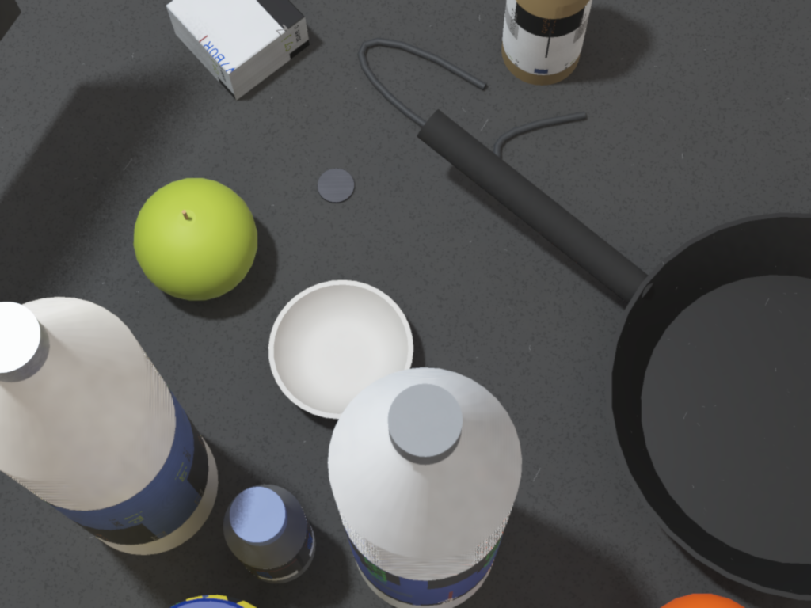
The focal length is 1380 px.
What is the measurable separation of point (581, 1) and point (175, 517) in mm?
396

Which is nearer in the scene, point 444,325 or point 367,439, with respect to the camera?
point 367,439

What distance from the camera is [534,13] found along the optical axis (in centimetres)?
85.9

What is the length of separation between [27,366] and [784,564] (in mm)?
485

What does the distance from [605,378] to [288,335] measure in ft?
0.667

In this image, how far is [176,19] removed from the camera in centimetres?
92.5

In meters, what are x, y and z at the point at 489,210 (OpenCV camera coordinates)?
(0.056, -0.062, 0.915)

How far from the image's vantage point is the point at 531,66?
920 mm

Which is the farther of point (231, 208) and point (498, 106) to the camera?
point (498, 106)

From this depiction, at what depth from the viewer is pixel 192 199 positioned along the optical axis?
0.844m

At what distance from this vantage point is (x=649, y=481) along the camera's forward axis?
83.1 centimetres

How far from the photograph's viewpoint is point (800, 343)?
87.8cm

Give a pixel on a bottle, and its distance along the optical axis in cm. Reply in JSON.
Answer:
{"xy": [269, 533], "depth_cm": 73.7}

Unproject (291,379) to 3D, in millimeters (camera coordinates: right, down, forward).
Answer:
(-72, 47, 865)

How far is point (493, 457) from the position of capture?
1.963 ft

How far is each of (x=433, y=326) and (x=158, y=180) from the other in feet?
0.694

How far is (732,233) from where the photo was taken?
2.836ft

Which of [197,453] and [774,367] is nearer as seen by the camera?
[197,453]
